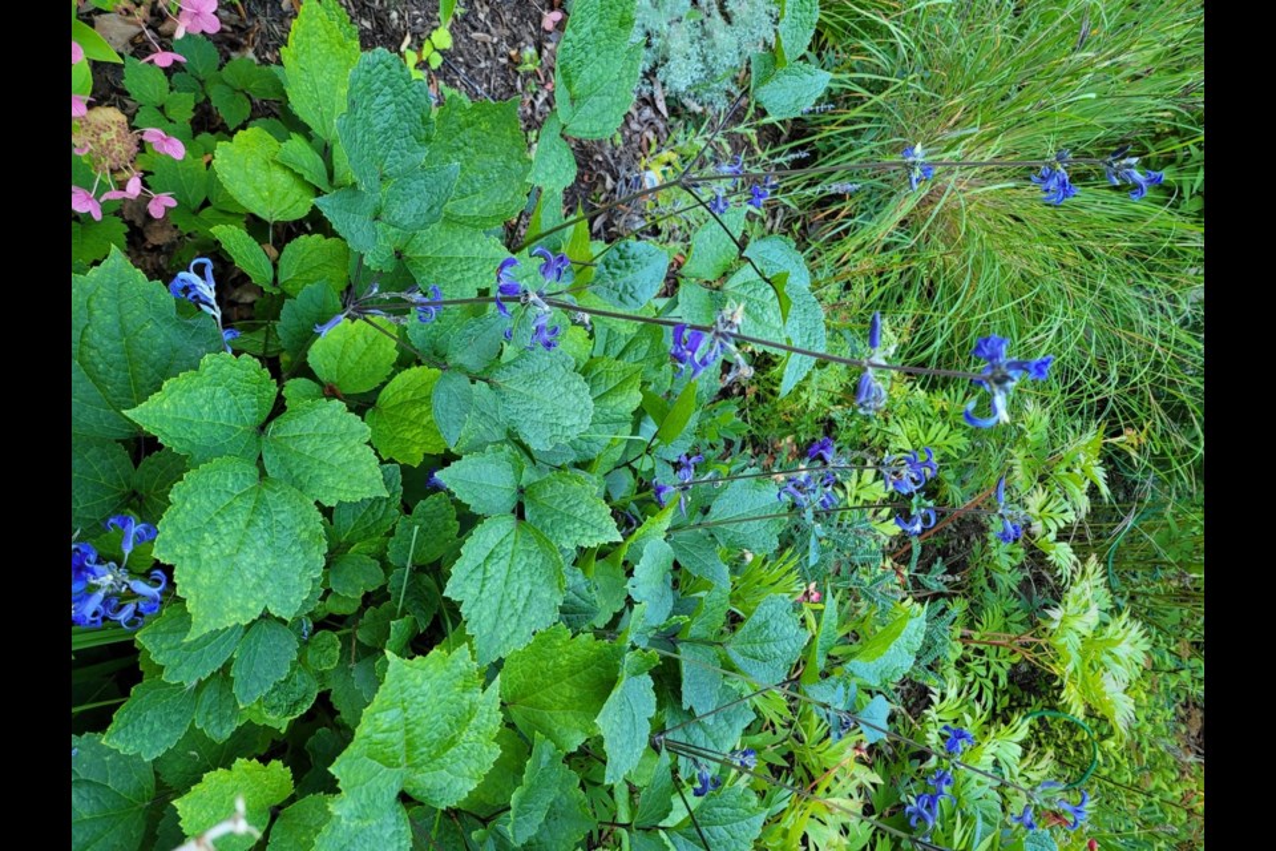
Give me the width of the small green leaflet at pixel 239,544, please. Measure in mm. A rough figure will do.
Probably around 89 millimetres.

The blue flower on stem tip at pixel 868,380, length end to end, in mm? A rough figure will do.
I'd say 52 millimetres.

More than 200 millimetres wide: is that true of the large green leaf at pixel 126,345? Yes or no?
no

